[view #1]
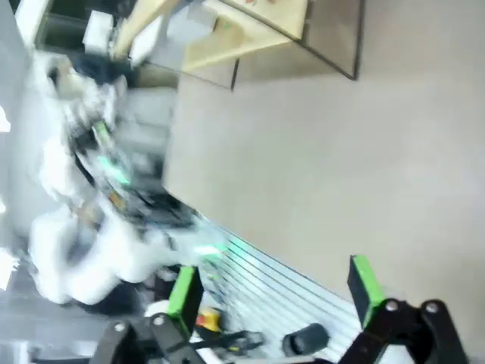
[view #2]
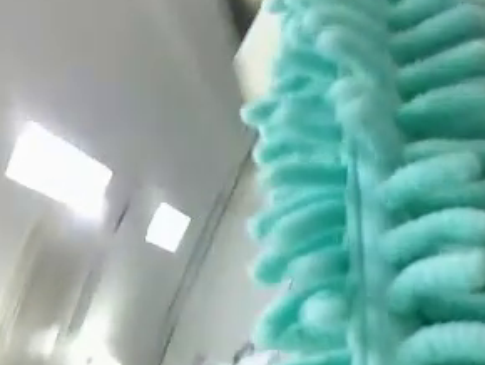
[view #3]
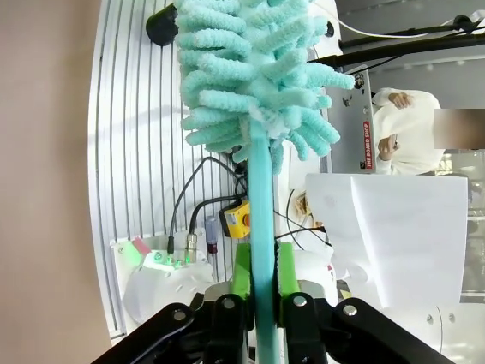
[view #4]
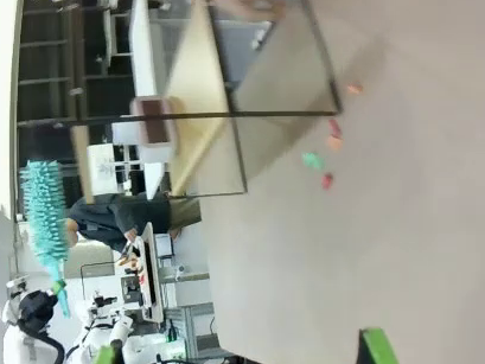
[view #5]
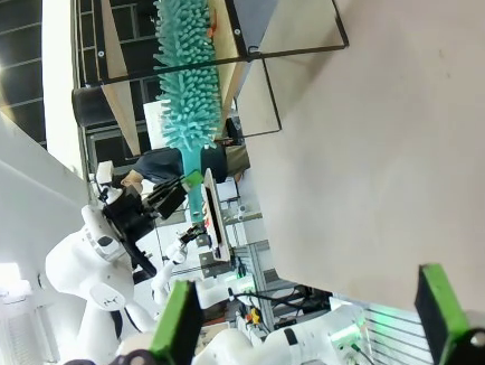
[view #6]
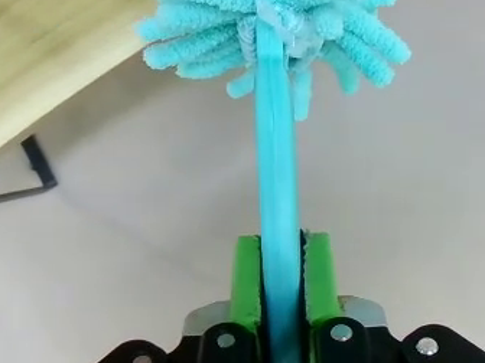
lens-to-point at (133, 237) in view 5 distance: 69.7 centimeters
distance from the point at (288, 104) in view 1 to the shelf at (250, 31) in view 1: 19.2 centimeters
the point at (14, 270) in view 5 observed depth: 287.0 centimeters
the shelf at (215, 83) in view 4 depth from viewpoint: 53.2 centimeters
